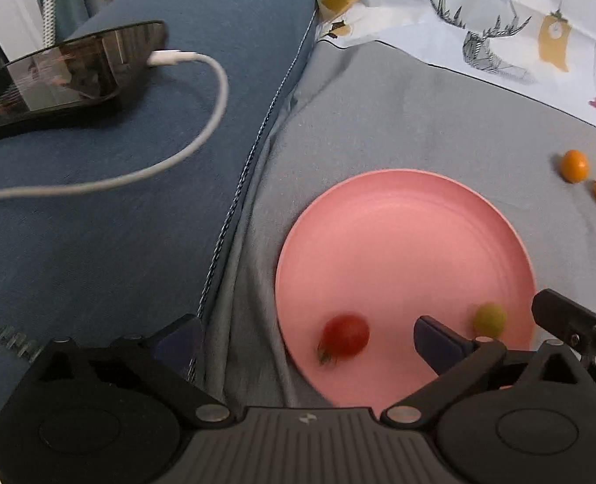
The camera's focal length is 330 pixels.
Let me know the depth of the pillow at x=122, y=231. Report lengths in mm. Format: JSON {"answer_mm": 135}
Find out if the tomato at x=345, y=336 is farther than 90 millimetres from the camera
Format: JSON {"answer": true}
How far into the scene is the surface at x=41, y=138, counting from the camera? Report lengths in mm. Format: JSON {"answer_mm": 122}
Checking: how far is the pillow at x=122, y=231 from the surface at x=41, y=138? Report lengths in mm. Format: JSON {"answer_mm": 71}
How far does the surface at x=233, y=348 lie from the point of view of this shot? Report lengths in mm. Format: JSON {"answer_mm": 210}
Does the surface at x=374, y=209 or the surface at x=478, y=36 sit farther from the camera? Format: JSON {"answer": "surface at x=478, y=36"}
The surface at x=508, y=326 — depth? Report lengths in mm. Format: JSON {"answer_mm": 203}
